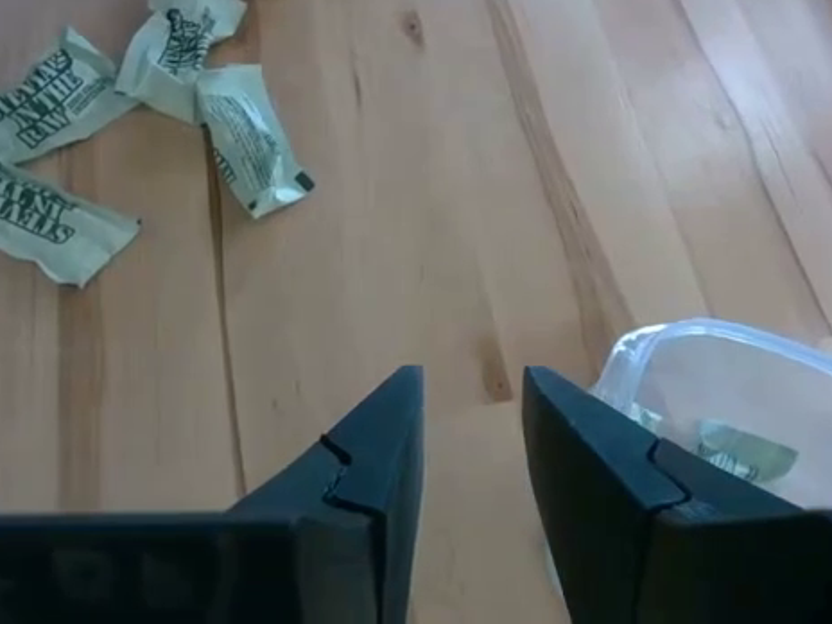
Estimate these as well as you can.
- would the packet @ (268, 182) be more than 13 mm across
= Yes
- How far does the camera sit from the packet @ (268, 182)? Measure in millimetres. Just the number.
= 187
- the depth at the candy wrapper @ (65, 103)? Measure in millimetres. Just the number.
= 178
